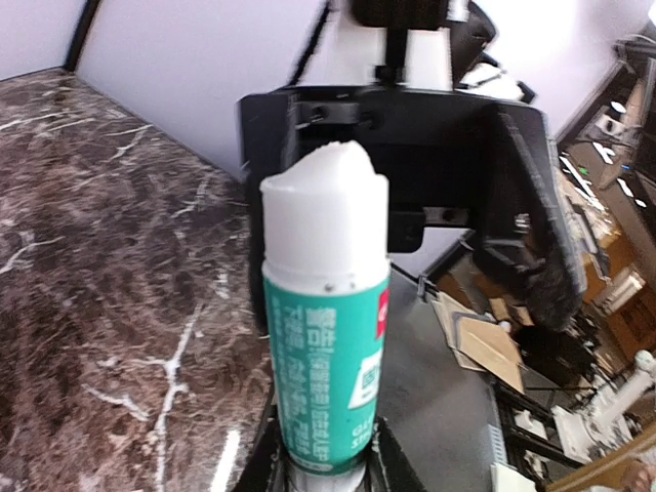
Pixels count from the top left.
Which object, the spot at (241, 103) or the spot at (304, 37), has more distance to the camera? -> the spot at (304, 37)
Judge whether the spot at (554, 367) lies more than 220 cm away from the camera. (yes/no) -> yes
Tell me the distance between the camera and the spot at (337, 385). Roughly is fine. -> 6 cm
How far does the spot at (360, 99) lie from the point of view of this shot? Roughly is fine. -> 12 cm
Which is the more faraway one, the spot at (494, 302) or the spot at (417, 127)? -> the spot at (494, 302)
